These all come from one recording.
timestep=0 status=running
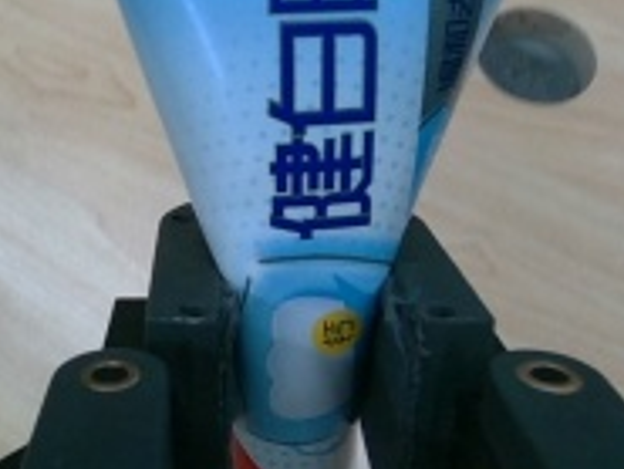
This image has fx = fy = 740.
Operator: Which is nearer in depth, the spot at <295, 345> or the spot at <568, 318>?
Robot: Of the spot at <295, 345> and the spot at <568, 318>, the shallower in depth is the spot at <295, 345>.
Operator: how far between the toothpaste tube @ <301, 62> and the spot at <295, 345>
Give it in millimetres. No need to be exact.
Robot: The real-world distance between the toothpaste tube @ <301, 62> and the spot at <295, 345> is approximately 32 millimetres.
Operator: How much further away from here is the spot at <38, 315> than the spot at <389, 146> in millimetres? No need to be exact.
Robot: In this image, the spot at <38, 315> is behind the spot at <389, 146> by roughly 177 millimetres.
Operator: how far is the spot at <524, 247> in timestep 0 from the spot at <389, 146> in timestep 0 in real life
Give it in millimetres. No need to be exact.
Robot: Straight-line distance, the spot at <389, 146> in timestep 0 to the spot at <524, 247> in timestep 0: 215 millimetres.
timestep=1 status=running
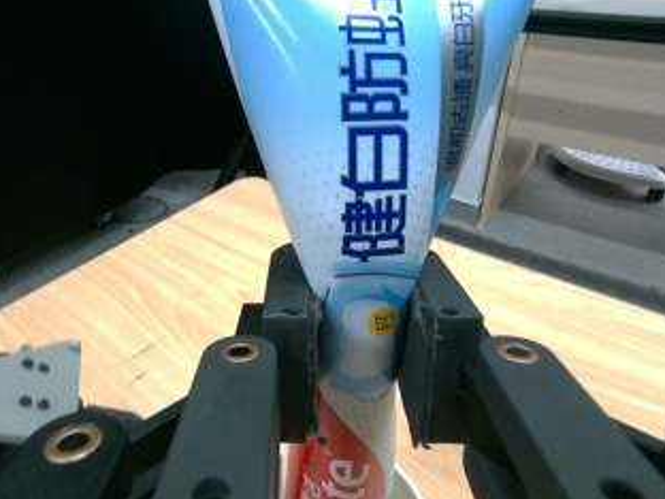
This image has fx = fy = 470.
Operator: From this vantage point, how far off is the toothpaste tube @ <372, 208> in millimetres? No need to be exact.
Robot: From the viewpoint of this photo, the toothpaste tube @ <372, 208> is 76 millimetres away.
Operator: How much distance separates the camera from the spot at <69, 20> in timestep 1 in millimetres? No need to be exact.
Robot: Relative to the camera, the spot at <69, 20> in timestep 1 sits at a depth of 1152 millimetres.
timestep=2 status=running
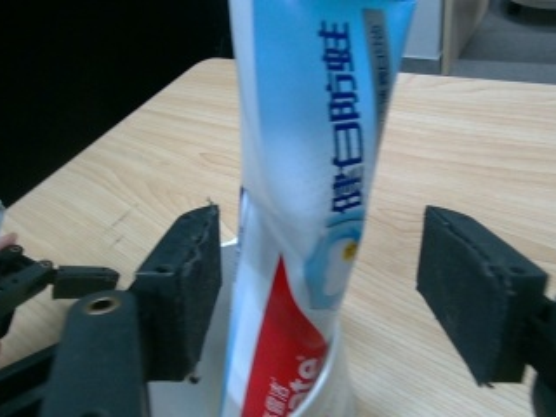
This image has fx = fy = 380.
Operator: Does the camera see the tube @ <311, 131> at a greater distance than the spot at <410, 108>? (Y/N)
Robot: N
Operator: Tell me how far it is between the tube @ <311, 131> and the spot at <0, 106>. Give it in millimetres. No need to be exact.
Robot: The 3D distance between the tube @ <311, 131> and the spot at <0, 106> comes to 1334 millimetres.
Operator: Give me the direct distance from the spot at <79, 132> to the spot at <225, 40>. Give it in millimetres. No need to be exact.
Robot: The vector from the spot at <79, 132> to the spot at <225, 40> has a length of 636 millimetres.
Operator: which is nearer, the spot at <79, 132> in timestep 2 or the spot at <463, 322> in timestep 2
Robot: In the depth comparison of the spot at <79, 132> in timestep 2 and the spot at <463, 322> in timestep 2, the closer one is the spot at <463, 322> in timestep 2.
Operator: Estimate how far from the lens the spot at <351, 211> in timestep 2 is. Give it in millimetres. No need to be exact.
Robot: The spot at <351, 211> in timestep 2 lies at roughly 84 millimetres from the camera.
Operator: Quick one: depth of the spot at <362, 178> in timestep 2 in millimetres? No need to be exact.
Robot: Looking through the camera, the spot at <362, 178> in timestep 2 is about 78 millimetres away.
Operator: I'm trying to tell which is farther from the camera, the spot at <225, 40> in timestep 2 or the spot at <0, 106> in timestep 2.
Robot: Of the spot at <225, 40> in timestep 2 and the spot at <0, 106> in timestep 2, the one farther from the camera is the spot at <225, 40> in timestep 2.
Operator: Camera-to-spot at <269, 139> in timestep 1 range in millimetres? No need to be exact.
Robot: The spot at <269, 139> in timestep 1 sits 76 millimetres from the camera.
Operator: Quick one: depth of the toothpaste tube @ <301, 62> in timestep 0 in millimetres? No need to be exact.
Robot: The image puts the toothpaste tube @ <301, 62> in timestep 0 at a depth of 73 millimetres.
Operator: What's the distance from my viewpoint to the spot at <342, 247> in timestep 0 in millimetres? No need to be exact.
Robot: Relative to the camera, the spot at <342, 247> in timestep 0 sits at a depth of 82 millimetres.
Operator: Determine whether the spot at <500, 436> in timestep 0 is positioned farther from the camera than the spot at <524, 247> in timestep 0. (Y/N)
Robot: N
